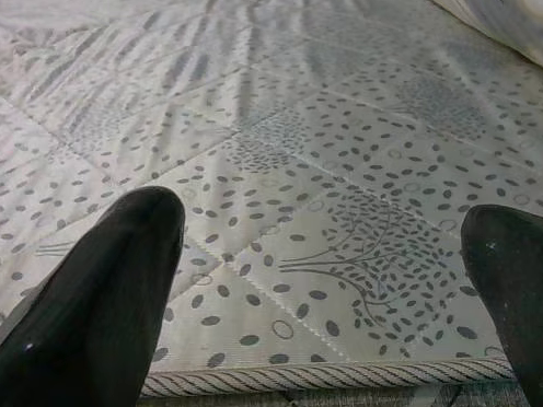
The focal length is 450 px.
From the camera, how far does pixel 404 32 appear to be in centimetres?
51.7

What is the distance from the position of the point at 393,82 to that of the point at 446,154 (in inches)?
4.93

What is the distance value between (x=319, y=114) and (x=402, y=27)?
241 millimetres

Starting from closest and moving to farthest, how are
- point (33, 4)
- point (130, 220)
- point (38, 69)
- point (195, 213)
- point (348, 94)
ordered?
point (130, 220), point (195, 213), point (348, 94), point (38, 69), point (33, 4)

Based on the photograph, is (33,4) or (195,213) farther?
(33,4)

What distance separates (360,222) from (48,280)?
21.6 centimetres

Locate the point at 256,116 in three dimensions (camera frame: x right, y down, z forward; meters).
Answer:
(-0.013, -0.075, 0.383)

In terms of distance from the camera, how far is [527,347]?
0.076 meters

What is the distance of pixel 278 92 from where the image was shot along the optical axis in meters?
0.416

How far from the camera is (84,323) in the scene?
0.063 m

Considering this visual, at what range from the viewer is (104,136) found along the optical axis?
384mm

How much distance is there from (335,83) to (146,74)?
8.08 inches

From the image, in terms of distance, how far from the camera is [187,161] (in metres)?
0.340

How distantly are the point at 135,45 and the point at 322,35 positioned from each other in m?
0.234

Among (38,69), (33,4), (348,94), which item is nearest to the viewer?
(348,94)

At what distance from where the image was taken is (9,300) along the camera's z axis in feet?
0.834

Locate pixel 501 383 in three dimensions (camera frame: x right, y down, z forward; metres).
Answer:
(0.100, 0.078, 0.190)

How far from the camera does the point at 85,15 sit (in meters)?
0.688

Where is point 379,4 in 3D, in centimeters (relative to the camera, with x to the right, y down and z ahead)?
(15.2, -28.1, 60.7)

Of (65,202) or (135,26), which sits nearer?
(65,202)

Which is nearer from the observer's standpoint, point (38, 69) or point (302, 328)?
point (302, 328)

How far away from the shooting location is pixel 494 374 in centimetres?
19.1

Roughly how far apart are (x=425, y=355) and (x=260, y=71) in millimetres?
340
